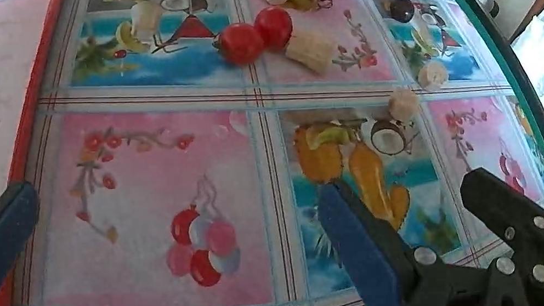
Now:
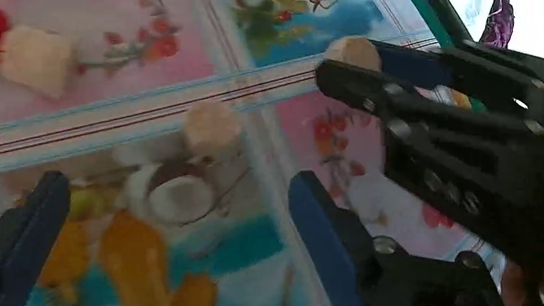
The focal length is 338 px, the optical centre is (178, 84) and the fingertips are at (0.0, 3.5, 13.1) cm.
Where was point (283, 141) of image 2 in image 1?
[433, 122]
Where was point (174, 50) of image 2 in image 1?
[375, 63]
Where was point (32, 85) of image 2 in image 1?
[307, 63]
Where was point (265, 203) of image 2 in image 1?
[427, 152]
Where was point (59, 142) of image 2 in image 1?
[322, 99]
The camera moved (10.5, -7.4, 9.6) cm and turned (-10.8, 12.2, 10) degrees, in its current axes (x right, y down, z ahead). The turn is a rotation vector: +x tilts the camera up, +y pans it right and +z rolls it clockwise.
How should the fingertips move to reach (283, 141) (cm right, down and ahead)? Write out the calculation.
In image 1: (433, 122)
Lens distortion: significant, but it mostly cancels in the depth
Corrected for the turn = (433, 122) rotated by (10.8, -12.2, -10) degrees = (333, 23)
Disparity in y = 23 - 141 = -118 px
Pixels from centre = 23 - 84 = -61 px
Depth = (focal length * move down - pixels from centre * move ahead) / disparity = (338 * (-7.4) - (-61) * 9.6) / (-118) = (-2501.2 - (-585.6)) / (-118) = -1915.6 / (-118) = 16.2 cm
Right of the camera: about 5.3 cm
Down from the camera: about 2.8 cm
From the fingertips = (right, down, depth) - fingertips = (5.3, 2.8, 16.2) - (0.0, 3.5, 13.1) = (5.3, -0.7, 3.1) cm
Between the fingers? no
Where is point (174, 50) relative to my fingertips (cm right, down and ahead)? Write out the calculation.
In image 1: (375, 63)
Lens distortion: too large to triangulate
Depth: about 17.7 cm
Right of the camera = (x - centre x) * depth / focal length = (174 - 178) * 17.7 / 338 = -0.2 cm
Down from the camera = (y - centre y) * depth / focal length = (50 - 84) * 17.7 / 338 = -1.8 cm
From the fingertips = (right, down, depth) - fingertips = (-0.2, -1.8, 17.7) - (0.0, 3.5, 13.1) = (-0.2, -5.3, 4.6) cm
Between the fingers? no
